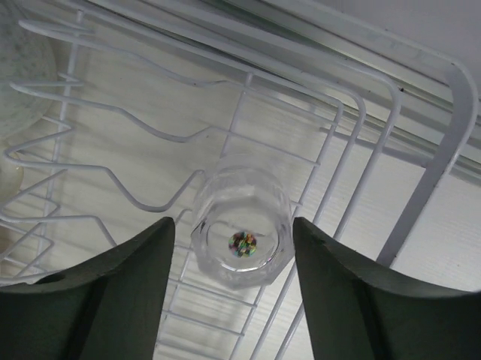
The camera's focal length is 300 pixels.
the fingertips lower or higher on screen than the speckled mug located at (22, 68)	Lower
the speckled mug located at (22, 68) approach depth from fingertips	5.5 cm
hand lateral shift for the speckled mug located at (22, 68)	Left by 10.3 cm
